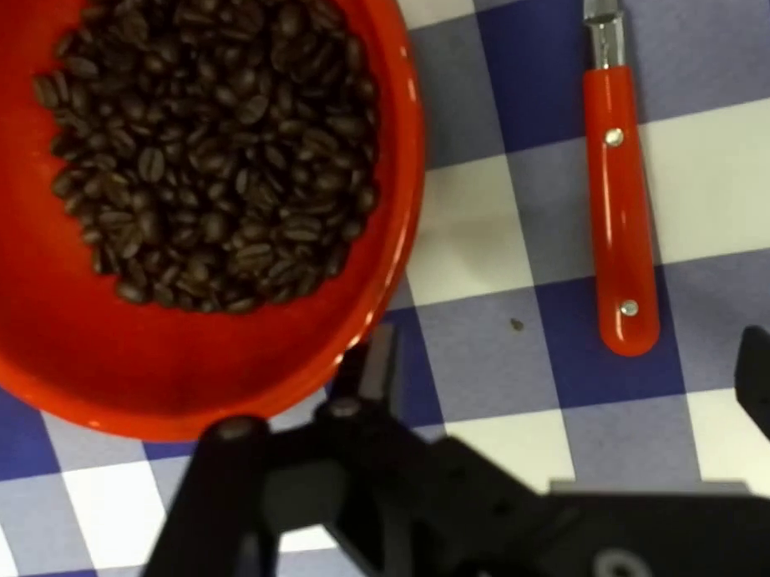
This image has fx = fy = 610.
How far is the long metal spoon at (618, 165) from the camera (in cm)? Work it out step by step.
Physical size ≈ 1.6 cm
Opposite edges: (588, 168), (643, 163)
Size in the image = √((643 − 588)² + (168 − 163)²) = 55 px
Distance = focal length × physical size / size in the image = 610 × 1.6 / 55 = 17.7 cm
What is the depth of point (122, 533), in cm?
24.9
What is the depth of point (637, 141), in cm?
17.7
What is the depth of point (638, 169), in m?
0.18
